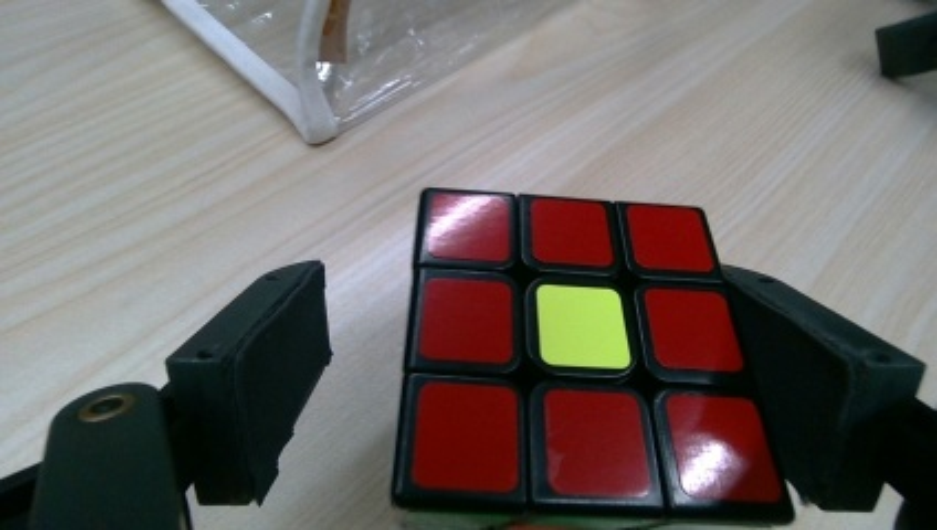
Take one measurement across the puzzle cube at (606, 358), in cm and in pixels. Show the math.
True size: about 5.0 cm
Opposite edges: (407, 358), (745, 358)
Size in pixels = 745 - 407 = 338 px
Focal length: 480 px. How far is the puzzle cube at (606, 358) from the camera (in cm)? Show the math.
Distance = focal length * true size / size in pixels = 480 * 5.0 / 338 = 7.1 cm
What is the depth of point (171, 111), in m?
0.179
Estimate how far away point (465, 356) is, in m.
0.072
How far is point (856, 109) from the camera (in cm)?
21.1
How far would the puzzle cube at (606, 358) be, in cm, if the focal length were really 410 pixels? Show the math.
Distance = focal length * true size / size in pixels = 410 * 5.0 / 338 = 6.1 cm
